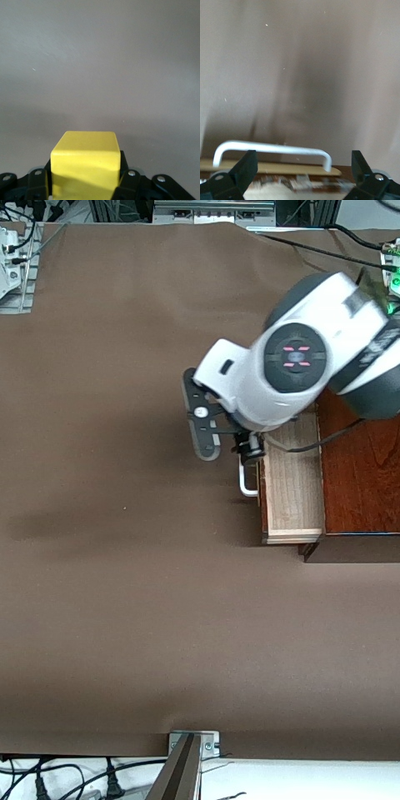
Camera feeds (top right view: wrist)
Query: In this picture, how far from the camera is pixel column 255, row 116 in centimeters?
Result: 37.4
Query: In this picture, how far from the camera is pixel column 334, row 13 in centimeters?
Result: 40.9
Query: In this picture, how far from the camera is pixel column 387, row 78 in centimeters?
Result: 45.1
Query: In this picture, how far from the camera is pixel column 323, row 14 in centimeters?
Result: 40.3
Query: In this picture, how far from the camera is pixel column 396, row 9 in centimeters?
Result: 45.1
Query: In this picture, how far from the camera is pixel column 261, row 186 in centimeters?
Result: 25.9
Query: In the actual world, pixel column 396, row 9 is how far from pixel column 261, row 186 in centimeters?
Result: 56.1
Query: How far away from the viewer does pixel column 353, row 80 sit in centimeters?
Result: 42.7
